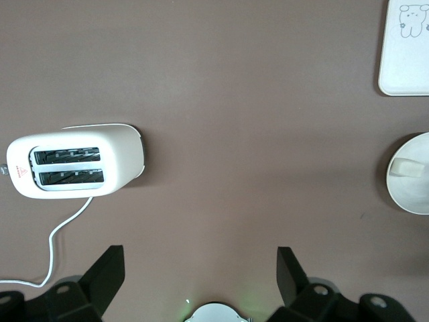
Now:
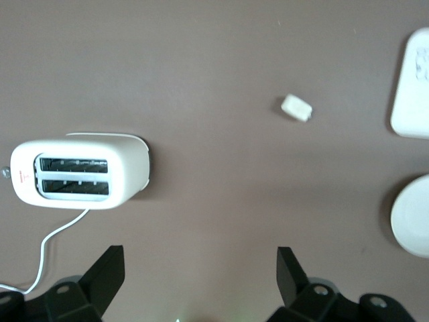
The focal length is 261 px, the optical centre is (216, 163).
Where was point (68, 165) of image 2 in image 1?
[63, 157]
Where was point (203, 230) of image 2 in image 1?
[203, 210]
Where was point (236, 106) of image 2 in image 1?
[222, 84]
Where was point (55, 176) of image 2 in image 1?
[51, 168]
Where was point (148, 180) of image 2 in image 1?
[143, 167]
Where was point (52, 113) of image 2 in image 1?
[44, 110]
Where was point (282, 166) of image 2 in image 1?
[274, 139]
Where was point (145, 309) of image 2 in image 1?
[156, 292]
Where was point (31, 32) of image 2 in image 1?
[12, 31]
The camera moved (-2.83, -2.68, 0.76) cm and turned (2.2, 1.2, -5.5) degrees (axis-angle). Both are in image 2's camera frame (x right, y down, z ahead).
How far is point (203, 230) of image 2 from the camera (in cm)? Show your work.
Match in image 1: (203, 210)
Lens distortion: small
Without the rotation = (203, 210) rotated by (-2.2, -1.2, 5.5) degrees = (192, 219)
Disparity in x = 192 - 203 = -11 px
Pixels from centre = 192 - 216 = -24 px
Depth = (focal length · move right - pixels from centre · move ahead) / disparity = (261 · (-2.83) - (-24) · 0.76) / (-11) = (-738.63 - (-18.24)) / (-11) = -720.39 / (-11) = 65.5 cm
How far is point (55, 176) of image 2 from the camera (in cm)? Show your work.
Match in image 1: (51, 168)
Lens distortion: small
Without the rotation = (51, 168) rotated by (-2.2, -1.2, 5.5) degrees = (43, 162)
Disparity in y = 162 - 176 = -14 px
Pixels from centre = 162 - 163 = -1 px
Depth = (focal length · move down - pixels from centre · move ahead) / disparity = (261 · (-2.68) - (-1) · 0.76) / (-14) = (-699.48 - (-0.76)) / (-14) = -698.72 / (-14) = 49.9 cm
